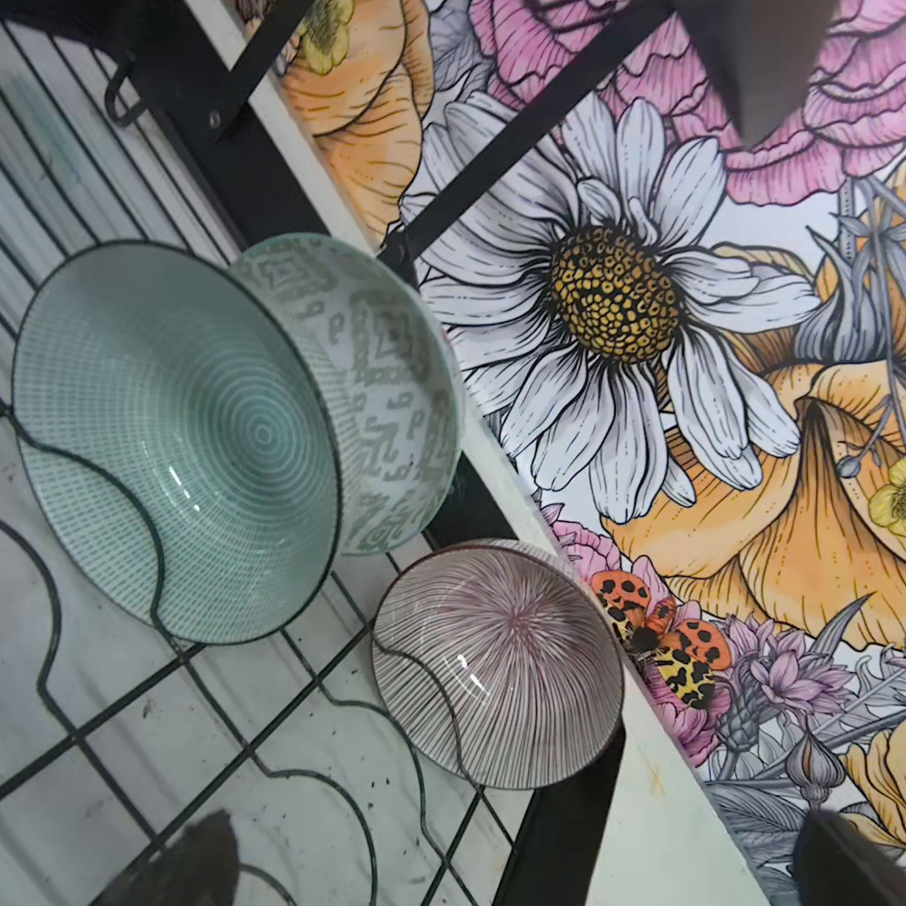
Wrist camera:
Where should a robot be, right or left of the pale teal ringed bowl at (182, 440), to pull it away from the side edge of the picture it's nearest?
right
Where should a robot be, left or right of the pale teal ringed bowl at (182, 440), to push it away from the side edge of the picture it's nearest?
left
